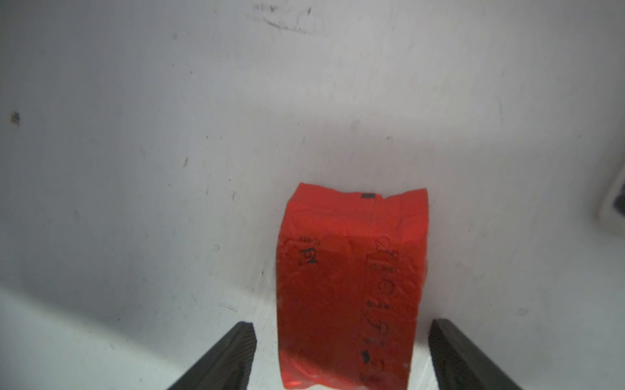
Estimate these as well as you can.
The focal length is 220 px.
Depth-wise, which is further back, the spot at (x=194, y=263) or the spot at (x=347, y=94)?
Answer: Looks like the spot at (x=194, y=263).
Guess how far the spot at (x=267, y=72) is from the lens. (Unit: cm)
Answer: Somewhere near 10.6 centimeters.
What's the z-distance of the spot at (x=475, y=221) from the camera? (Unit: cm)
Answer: That's 9.1 centimeters.
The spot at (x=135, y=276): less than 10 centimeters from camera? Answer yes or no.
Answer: no
